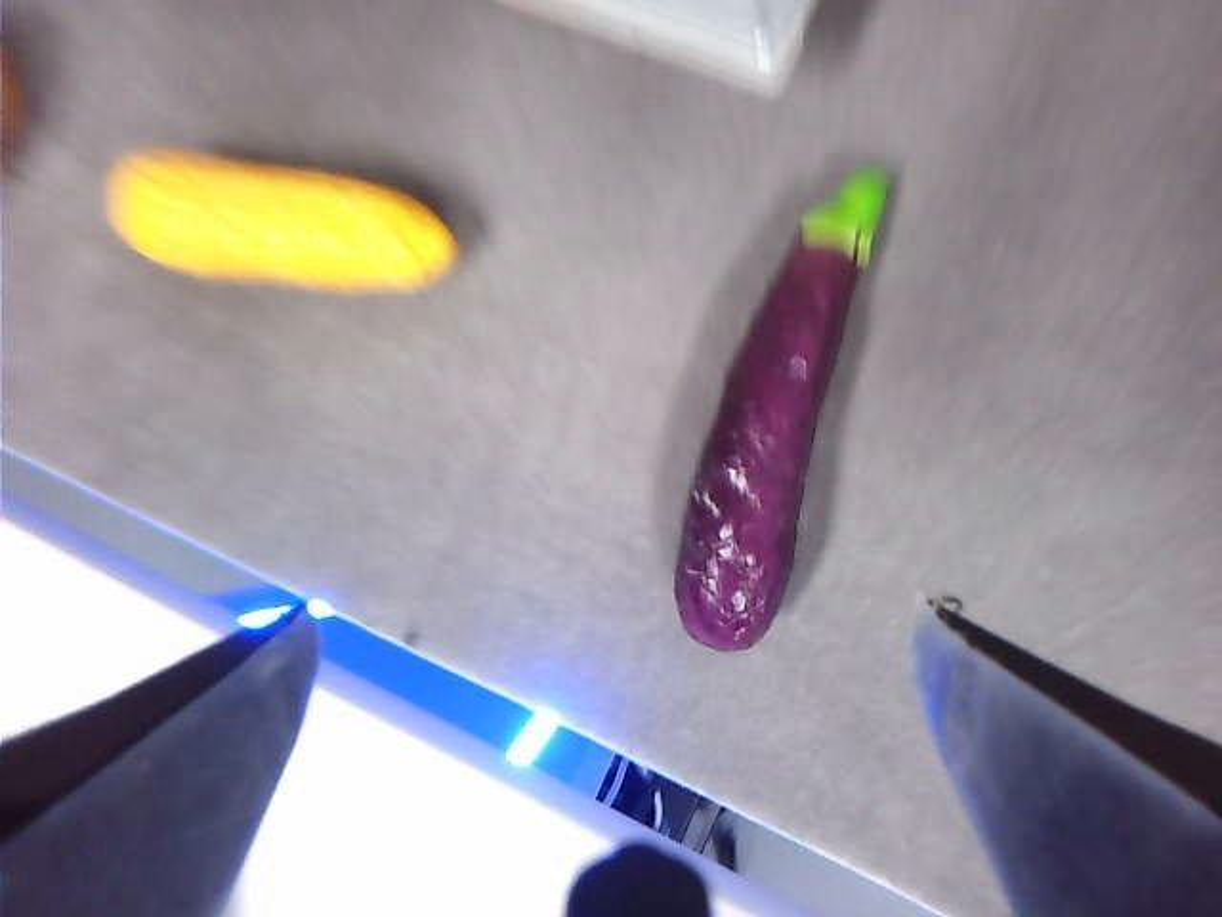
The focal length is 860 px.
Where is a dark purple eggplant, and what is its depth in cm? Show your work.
Position in the image: (762, 447)
Edges: (710, 646), (828, 199)
Size in pixels = sqrt((828 - 710)**2 + (646 - 199)**2) = 462 px
Actual size ~ 16.3 cm
Depth = focal length * actual size / size in pixels = 860 * 16.3 / 462 = 30.3 cm
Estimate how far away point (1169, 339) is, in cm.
28.7
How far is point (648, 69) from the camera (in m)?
0.32
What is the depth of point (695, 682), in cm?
33.2
